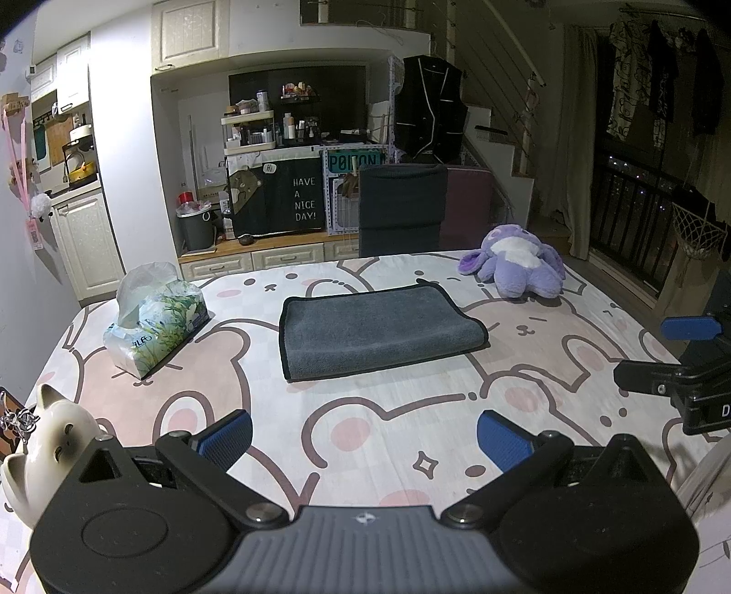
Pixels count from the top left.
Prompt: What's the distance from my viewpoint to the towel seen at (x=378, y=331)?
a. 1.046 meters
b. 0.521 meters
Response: b

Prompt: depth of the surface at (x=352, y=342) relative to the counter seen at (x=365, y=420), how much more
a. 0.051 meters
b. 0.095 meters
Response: b

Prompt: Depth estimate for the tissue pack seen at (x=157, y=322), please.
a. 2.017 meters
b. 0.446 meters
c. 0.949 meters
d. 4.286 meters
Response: b

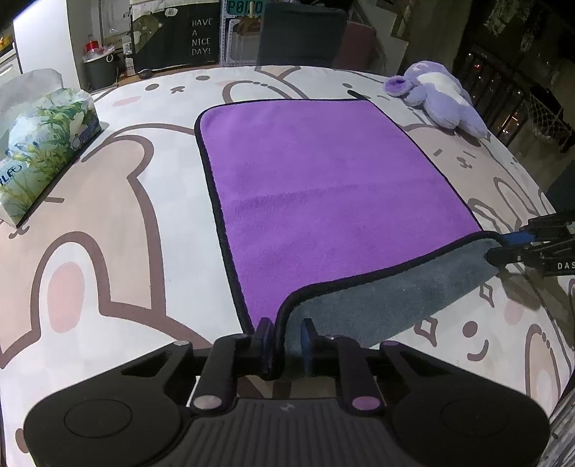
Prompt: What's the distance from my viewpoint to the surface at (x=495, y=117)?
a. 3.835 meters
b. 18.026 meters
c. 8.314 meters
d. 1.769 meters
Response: d

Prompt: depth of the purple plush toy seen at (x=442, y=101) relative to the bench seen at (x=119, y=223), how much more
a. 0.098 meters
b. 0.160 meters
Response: b

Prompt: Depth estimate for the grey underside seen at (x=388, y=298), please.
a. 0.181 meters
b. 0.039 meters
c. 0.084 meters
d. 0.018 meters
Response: a

